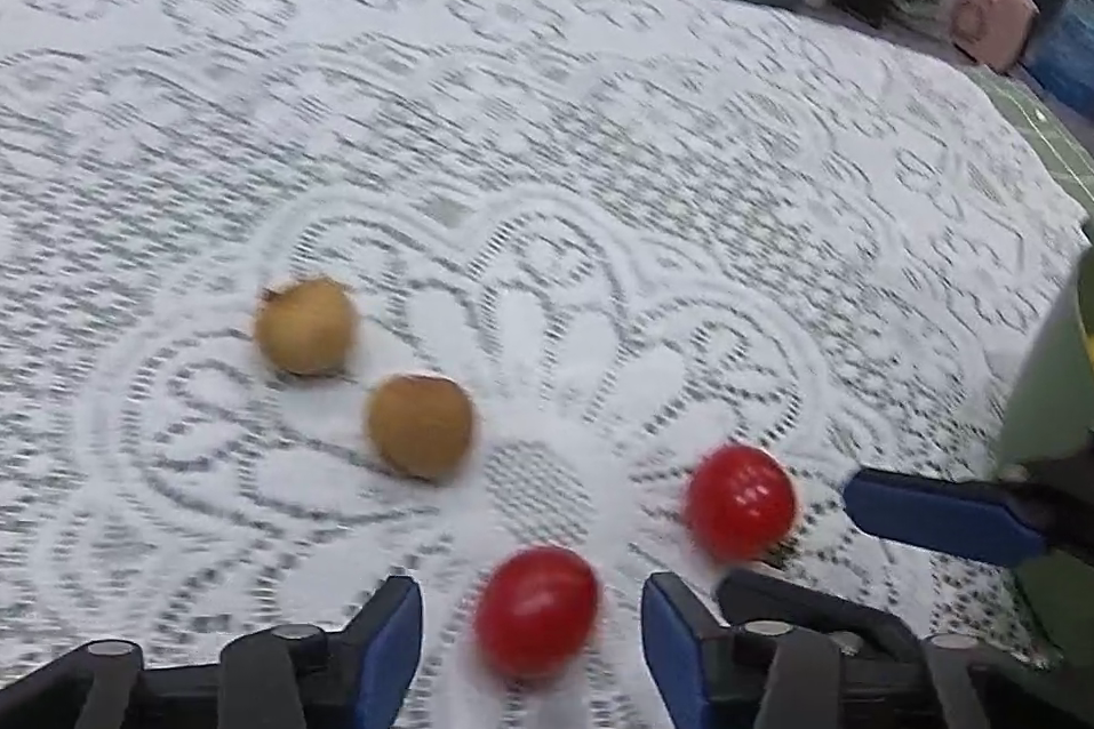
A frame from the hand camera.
Which vertical rule-of-thirds line is the green bowl at 1054,361 farther from: right or left? left
Which side edge, right or left, could the green bowl at 1054,361 reach with the shorter sideways trip? right
